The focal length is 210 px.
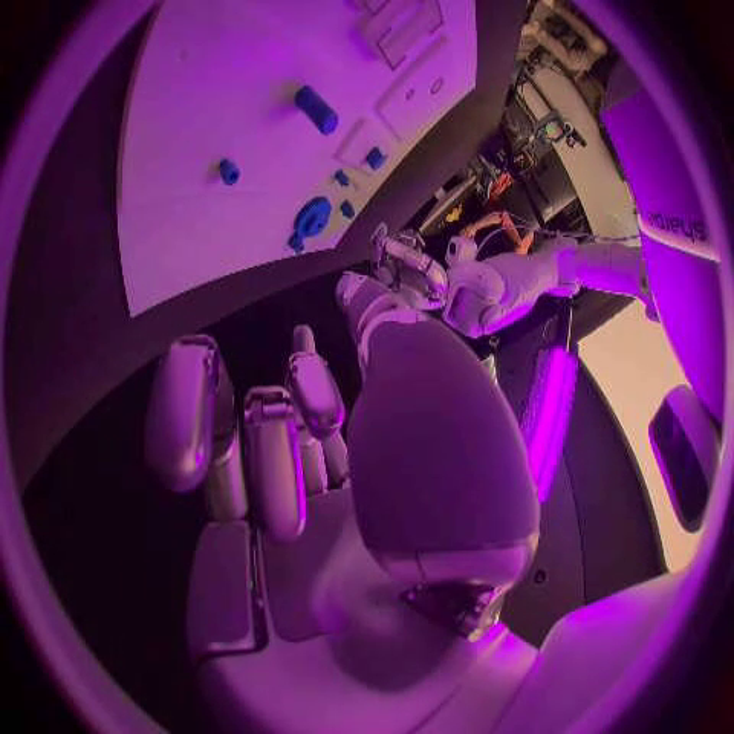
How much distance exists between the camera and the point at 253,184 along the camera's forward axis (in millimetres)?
149

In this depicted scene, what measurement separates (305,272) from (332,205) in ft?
0.575

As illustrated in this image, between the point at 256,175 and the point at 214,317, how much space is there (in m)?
0.211

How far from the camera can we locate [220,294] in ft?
0.826

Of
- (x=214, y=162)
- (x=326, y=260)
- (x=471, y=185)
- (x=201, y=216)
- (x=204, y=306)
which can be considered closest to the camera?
(x=214, y=162)

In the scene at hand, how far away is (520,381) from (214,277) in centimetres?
244.0

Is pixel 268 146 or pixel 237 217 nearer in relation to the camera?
pixel 268 146

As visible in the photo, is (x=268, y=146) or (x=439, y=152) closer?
(x=268, y=146)

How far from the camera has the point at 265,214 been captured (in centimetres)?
19.9

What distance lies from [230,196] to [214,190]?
0.024 meters

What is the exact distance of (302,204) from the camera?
0.234 metres

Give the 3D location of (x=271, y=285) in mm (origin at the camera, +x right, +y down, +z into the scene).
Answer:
(-171, -122, 360)

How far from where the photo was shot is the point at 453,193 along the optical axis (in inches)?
49.51

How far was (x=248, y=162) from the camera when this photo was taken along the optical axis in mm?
123

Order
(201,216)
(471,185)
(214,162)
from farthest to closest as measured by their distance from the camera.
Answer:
(471,185)
(201,216)
(214,162)

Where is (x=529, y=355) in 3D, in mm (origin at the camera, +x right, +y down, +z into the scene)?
(1845, -88, 1824)

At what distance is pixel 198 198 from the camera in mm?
109

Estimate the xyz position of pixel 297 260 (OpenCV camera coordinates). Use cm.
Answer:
(-12.1, -15.9, 36.1)

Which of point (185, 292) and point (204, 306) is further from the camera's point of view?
point (204, 306)

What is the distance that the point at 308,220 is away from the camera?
258 millimetres

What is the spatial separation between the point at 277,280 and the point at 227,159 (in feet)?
0.888

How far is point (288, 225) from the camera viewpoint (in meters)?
0.251

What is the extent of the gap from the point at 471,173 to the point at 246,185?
5.484ft
